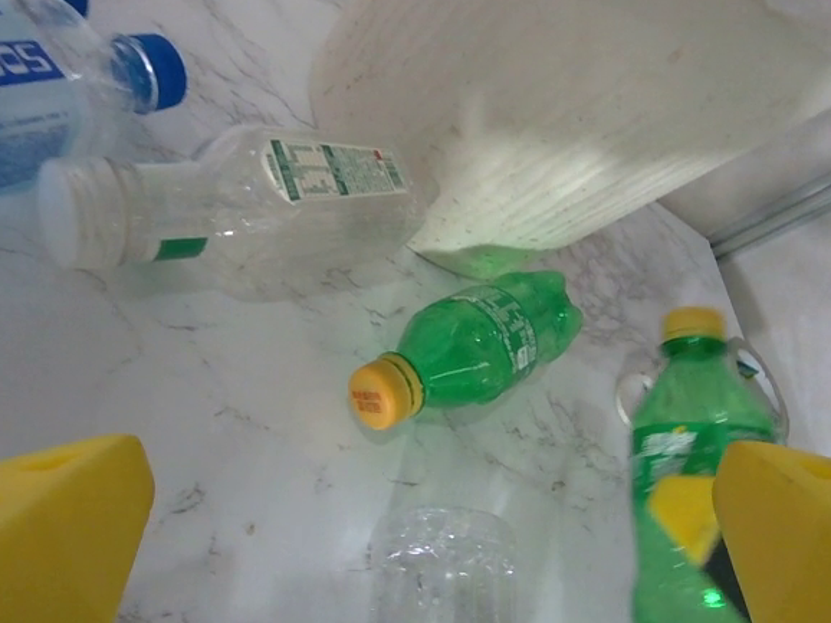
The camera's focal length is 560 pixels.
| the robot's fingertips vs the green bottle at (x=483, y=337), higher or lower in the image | lower |
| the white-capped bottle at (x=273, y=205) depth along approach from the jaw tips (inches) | 5.9 |
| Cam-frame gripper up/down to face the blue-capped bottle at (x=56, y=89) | up |
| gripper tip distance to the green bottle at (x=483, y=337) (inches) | 7.1 |
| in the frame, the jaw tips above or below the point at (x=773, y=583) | above |
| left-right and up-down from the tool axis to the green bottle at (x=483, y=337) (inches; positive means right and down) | [0.9, 3.2] |
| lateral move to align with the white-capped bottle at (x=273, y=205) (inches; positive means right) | -2.6 |
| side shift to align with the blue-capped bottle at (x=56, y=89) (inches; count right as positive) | -5.0 |
